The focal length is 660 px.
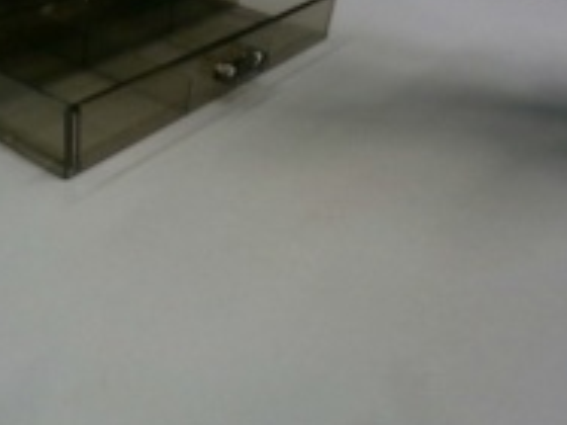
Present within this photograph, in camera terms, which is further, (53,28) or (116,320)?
(53,28)

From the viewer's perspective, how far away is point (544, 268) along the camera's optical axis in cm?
25.6

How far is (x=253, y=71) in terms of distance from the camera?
349mm

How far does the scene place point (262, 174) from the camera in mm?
277

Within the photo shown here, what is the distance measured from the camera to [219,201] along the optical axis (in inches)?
10.11

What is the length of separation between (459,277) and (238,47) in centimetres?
15.6

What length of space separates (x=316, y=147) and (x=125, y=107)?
0.089 metres

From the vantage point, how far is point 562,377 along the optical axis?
21.0cm

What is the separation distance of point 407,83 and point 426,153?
0.077m

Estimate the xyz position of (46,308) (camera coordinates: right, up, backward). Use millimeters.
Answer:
(-73, -30, -195)

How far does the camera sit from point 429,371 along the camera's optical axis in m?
0.202

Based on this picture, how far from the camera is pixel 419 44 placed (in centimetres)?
43.1

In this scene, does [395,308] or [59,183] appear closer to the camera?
[395,308]

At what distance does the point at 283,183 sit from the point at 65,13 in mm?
143

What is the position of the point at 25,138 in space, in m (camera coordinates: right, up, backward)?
(-0.105, 0.030, -0.257)

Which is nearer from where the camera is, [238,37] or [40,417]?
[40,417]

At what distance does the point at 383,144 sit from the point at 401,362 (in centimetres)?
13.7

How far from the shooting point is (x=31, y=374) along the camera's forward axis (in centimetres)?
17.4

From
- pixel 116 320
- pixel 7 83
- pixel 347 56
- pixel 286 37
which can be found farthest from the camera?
pixel 347 56

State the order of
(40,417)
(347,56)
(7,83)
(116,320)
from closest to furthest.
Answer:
(40,417), (116,320), (7,83), (347,56)

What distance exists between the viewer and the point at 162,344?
19.2cm

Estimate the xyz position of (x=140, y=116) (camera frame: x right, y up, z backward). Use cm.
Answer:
(-6.1, 4.1, -27.7)

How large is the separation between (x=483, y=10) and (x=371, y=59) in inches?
5.97
